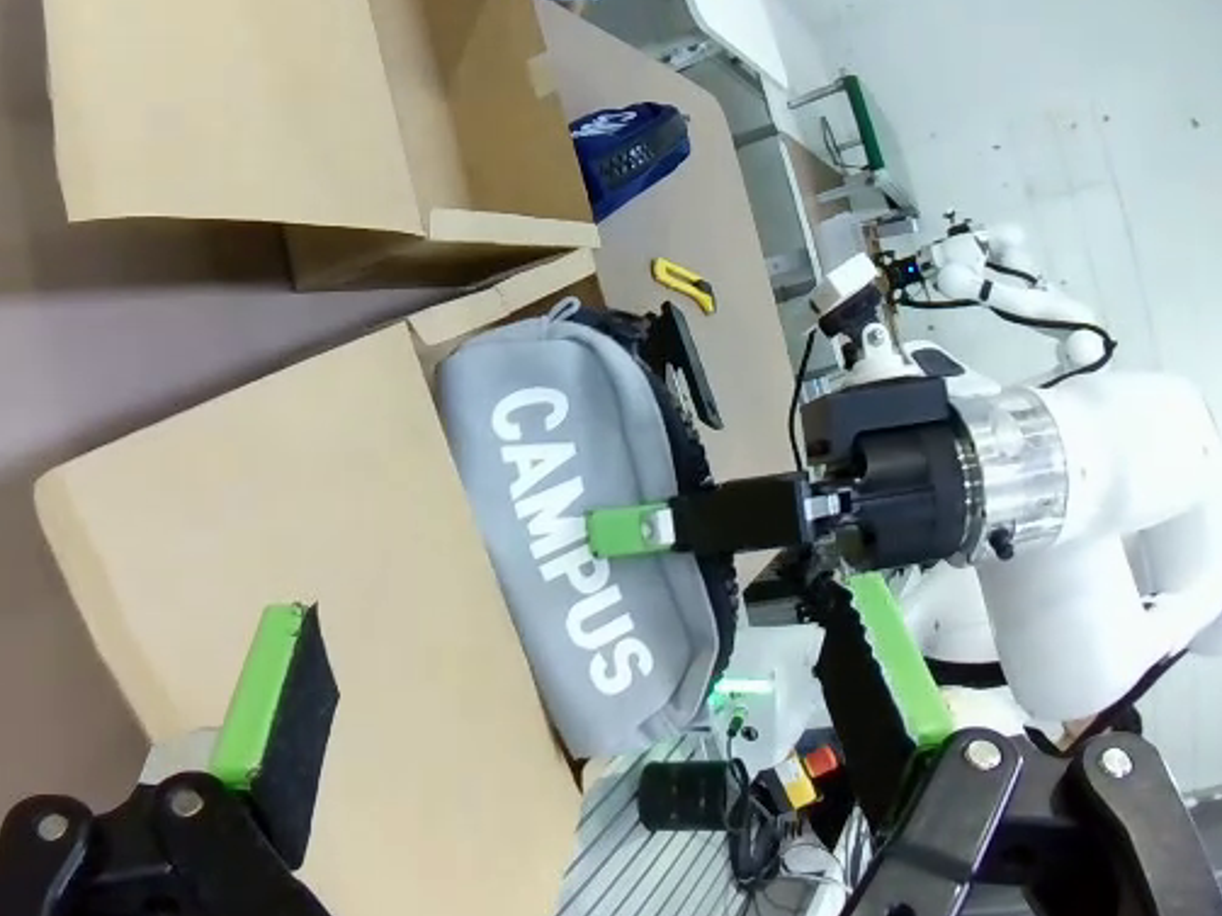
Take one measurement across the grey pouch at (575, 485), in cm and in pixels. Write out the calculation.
Physical span ~ 20.9 cm
Edges: (521, 324), (659, 736)
Apparent span = sqrt((659 - 521)**2 + (736 - 324)**2) = 434 px
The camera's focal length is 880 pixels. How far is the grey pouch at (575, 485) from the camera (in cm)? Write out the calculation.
Depth = focal length * physical span / apparent span = 880 * 20.9 / 434 = 42.4 cm
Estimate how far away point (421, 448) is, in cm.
36.2
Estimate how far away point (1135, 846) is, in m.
0.068
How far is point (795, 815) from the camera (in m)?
1.119
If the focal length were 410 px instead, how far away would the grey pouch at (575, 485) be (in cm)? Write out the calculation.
Depth = focal length * physical span / apparent span = 410 * 20.9 / 434 = 19.7 cm
